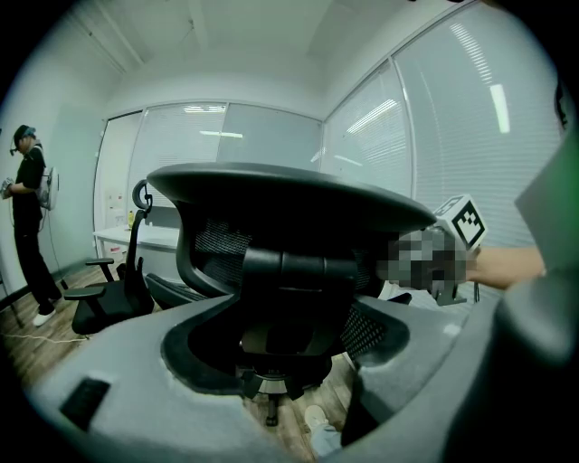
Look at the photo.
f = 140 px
<question>I want to know how far pixel [311, 122] is from the camera.
[A] 21.8 feet
[B] 10.5 feet
[C] 5.1 feet
[D] 45.0 feet</question>
<answer>C</answer>
<question>From this vantage point, how far off is pixel [221, 111]?
[A] 1.9 feet
[B] 4.1 feet</question>
<answer>B</answer>
<question>distance pixel [252, 154] and pixel [284, 152]
[A] 1.3 feet
[B] 2.4 feet</question>
<answer>A</answer>
